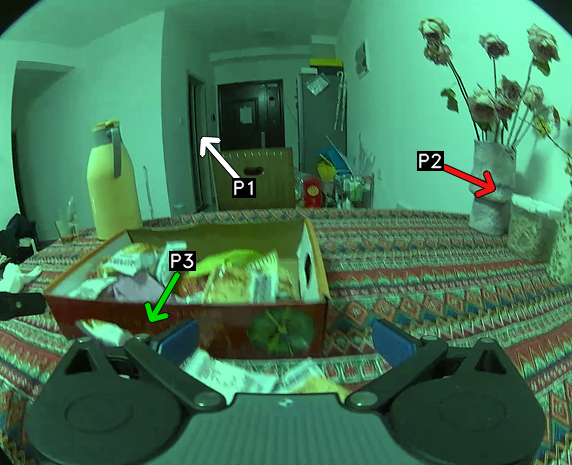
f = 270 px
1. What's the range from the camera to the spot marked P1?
It's about 363.2 cm away.
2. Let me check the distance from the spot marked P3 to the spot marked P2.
Straight line: 70.7 cm.
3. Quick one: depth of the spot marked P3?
Depth: 21.4 cm.
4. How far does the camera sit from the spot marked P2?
Close to 48.3 cm.
